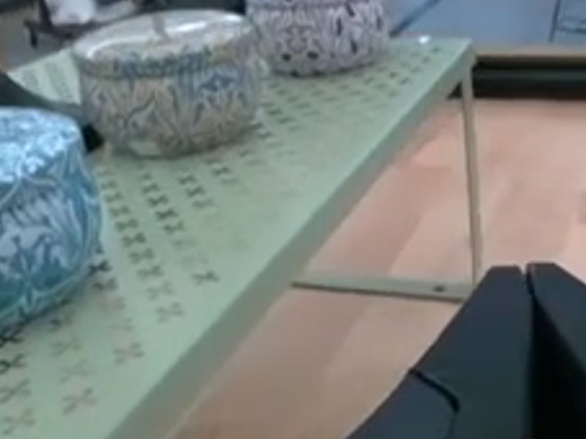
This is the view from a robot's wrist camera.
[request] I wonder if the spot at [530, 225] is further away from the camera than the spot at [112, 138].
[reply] yes
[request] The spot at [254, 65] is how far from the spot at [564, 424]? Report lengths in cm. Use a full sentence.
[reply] In the real scene, the spot at [564, 424] and the spot at [254, 65] are separated by 23.4 centimetres, point to point.
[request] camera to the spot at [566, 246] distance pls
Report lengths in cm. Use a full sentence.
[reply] The distance from the camera to the spot at [566, 246] is 47.2 centimetres.
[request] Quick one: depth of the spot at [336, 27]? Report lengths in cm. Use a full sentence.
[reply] The z-distance from the camera to the spot at [336, 27] is 34.8 centimetres.
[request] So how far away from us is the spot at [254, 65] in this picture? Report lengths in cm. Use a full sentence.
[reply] In camera coordinates, the spot at [254, 65] has a depth of 29.9 centimetres.
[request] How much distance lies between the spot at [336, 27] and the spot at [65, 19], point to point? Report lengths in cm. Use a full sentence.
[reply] Taking depth into account, the spot at [336, 27] and the spot at [65, 19] are 458.8 centimetres apart.
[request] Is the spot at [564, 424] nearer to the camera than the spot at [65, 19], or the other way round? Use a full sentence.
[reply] The nearer to the camera, of the spot at [65, 19] and the spot at [564, 424], is the spot at [564, 424].
